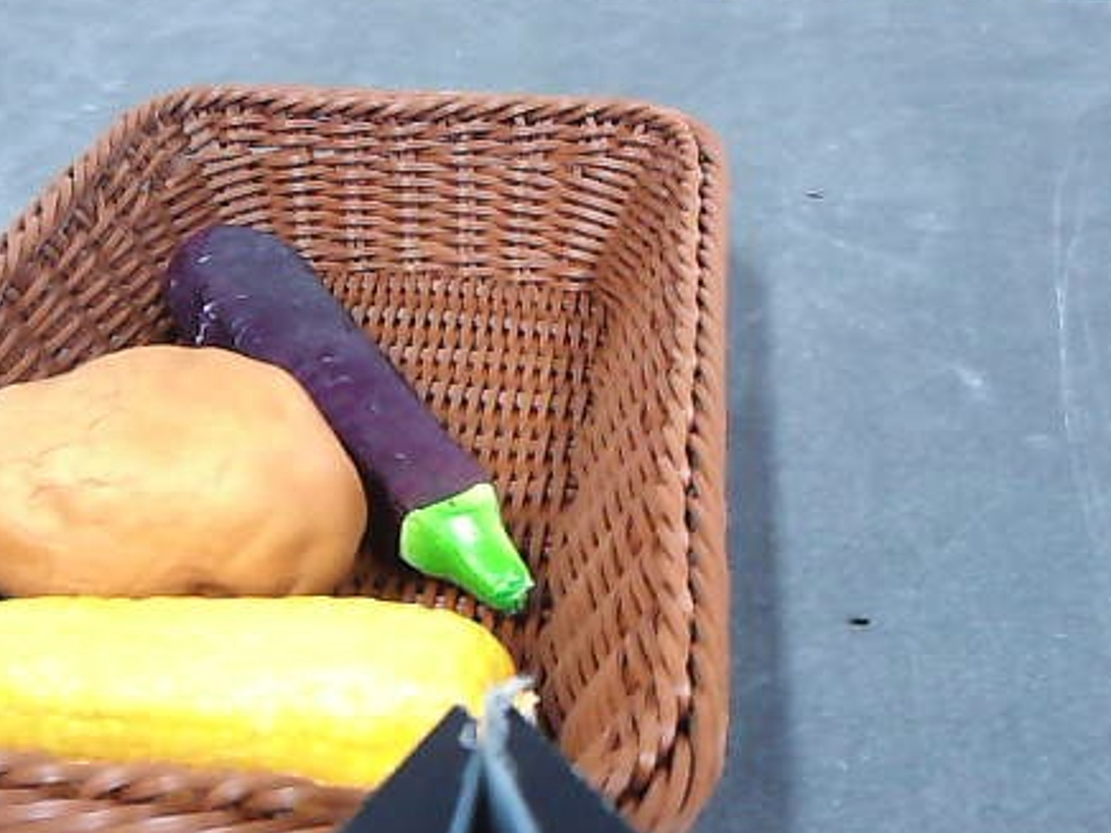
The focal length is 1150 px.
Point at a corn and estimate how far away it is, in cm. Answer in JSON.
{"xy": [319, 689], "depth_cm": 21.0}
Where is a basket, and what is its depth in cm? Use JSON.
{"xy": [523, 245], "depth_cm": 38.9}
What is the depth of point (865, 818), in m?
0.245
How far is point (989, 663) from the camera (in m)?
0.276
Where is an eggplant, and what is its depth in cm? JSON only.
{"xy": [240, 294], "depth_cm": 31.1}
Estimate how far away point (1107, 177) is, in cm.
47.4
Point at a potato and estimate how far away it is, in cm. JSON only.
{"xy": [151, 472], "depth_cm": 23.3}
